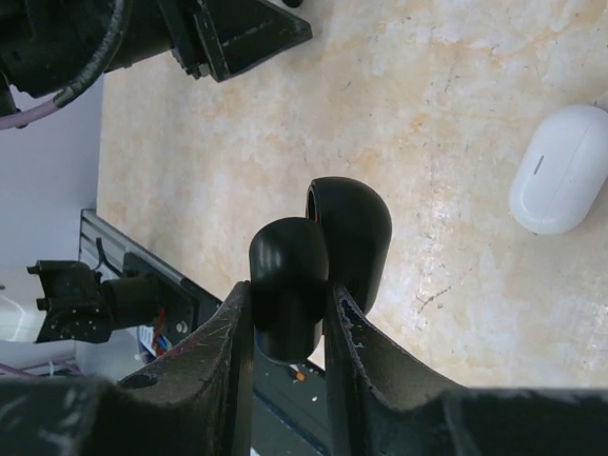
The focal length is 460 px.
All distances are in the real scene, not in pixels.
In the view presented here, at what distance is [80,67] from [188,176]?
23.4 centimetres

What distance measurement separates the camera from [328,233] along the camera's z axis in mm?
136

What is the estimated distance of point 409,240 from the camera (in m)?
0.317

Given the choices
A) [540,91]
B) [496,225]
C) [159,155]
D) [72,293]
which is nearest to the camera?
[540,91]

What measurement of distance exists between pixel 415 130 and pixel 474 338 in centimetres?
14.1

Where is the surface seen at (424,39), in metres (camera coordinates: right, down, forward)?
(0.080, -0.125, 0.300)

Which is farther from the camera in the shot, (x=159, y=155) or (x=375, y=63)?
(x=159, y=155)

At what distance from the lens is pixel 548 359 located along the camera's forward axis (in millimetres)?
253

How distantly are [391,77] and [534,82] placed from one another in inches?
3.91

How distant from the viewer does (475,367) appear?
284 millimetres

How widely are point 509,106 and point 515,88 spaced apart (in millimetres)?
10

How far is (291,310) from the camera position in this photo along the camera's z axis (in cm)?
13.0

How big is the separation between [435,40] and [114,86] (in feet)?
1.790

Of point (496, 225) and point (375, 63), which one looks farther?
point (375, 63)

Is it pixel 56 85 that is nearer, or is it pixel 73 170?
pixel 56 85

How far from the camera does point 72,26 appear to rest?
28.8 cm

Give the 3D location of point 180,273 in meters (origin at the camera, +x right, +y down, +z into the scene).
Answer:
(-0.150, 0.055, 0.557)

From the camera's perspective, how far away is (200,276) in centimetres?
52.3

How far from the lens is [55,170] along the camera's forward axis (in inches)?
29.52

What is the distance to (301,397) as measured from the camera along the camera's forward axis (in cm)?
40.1

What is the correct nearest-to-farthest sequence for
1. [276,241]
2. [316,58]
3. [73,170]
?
[276,241], [316,58], [73,170]

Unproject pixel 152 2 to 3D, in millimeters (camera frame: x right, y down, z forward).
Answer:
(-99, -147, 295)

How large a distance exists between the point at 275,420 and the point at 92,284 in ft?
0.831
